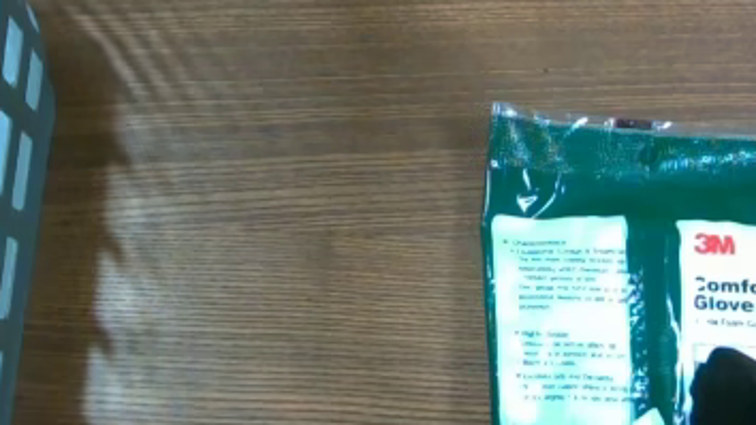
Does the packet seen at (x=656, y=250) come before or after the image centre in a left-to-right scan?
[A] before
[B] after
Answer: B
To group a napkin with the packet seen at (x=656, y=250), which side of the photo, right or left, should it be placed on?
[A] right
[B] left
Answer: A
